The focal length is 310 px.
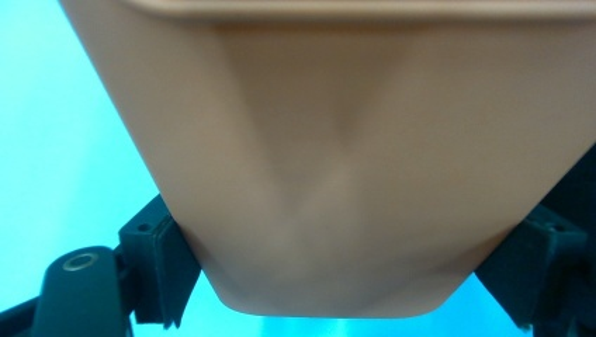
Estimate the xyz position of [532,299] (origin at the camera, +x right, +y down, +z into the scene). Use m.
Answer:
(0.051, 0.028, 0.065)

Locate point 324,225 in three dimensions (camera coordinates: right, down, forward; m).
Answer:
(0.006, 0.012, 0.065)

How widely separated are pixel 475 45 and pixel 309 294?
78 mm

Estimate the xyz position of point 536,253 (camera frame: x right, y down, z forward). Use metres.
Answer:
(0.049, 0.018, 0.062)

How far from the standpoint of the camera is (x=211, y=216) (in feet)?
0.216

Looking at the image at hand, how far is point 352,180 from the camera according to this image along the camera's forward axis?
2.16 inches

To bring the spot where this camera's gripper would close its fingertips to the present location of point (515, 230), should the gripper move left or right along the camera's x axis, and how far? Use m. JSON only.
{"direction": "right", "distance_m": 0.038}

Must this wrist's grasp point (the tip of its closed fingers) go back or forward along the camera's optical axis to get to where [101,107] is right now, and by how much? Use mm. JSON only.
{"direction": "forward", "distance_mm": 79}

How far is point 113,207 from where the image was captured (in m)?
0.173

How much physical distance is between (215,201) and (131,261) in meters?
0.023

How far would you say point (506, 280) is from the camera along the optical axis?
2.81 inches

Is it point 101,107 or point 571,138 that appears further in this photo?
point 101,107

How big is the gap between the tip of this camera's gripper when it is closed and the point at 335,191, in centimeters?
5.5

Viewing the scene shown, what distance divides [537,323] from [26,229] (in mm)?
234

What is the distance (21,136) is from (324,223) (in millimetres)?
221

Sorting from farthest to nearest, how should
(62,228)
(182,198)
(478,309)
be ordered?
(62,228) → (478,309) → (182,198)

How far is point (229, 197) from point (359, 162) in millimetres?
26

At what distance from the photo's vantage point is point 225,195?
6.1cm

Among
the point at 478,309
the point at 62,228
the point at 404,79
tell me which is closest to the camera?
the point at 404,79

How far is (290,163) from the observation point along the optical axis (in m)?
0.053

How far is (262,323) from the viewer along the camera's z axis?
0.151 metres

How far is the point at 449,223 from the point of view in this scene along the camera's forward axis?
6.4 centimetres

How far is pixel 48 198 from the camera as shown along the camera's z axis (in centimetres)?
17.7

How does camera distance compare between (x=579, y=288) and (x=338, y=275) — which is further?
(x=338, y=275)

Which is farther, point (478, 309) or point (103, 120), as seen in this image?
point (103, 120)

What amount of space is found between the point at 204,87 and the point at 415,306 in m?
0.092

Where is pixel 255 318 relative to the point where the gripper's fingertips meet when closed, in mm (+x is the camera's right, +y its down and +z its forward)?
(-32, 69, 40)
